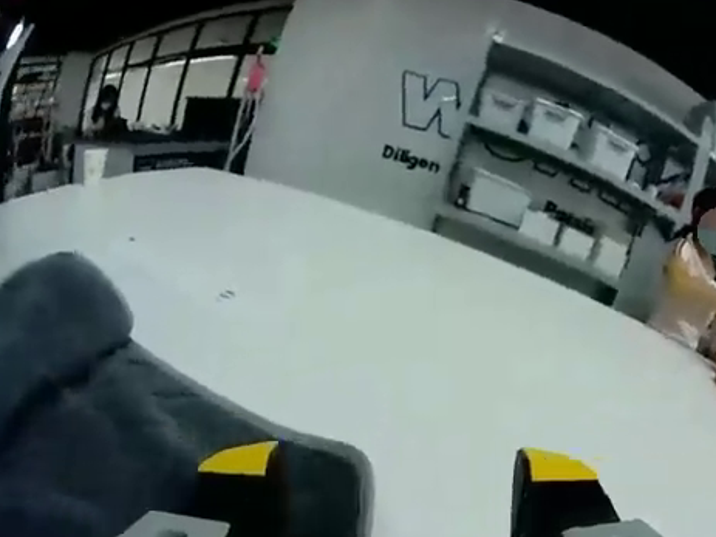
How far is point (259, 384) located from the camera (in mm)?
209

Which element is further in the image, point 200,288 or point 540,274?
point 540,274

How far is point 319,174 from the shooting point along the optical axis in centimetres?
262.3

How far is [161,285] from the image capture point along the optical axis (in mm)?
290

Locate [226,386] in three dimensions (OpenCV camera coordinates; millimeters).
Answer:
(-90, 77, 198)

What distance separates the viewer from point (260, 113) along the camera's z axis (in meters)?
2.525

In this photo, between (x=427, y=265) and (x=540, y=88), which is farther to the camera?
(x=540, y=88)

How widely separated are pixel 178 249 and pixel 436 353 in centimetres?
33.3

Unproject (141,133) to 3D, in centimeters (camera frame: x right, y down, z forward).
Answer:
(-182.7, -116.4, 213.8)

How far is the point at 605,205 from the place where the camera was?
193.5 centimetres

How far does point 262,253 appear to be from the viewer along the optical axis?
42.7 centimetres

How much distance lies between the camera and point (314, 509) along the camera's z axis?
0.409ft

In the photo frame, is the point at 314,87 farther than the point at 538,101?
Yes

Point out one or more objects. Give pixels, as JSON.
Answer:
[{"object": "towel", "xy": [78, 426]}]

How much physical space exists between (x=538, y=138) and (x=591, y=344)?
4.992 feet

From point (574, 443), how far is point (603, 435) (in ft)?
0.171

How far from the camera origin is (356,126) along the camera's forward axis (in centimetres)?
243.9

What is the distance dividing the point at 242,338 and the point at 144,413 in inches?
4.46
